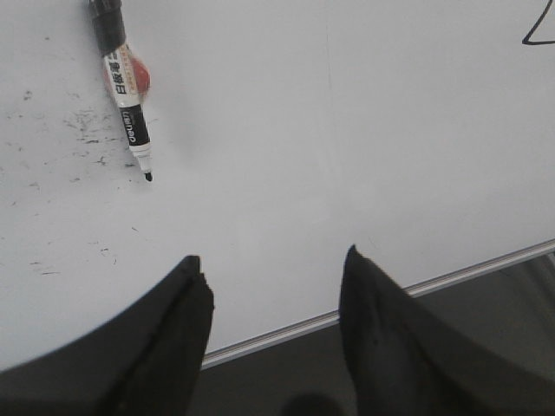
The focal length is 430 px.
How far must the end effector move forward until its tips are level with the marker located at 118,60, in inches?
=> around 7.6 in
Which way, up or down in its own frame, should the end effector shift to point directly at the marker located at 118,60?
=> up
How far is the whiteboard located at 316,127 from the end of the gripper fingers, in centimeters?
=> around 25.7 cm
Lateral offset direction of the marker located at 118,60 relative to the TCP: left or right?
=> left
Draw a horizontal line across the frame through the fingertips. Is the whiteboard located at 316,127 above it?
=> yes
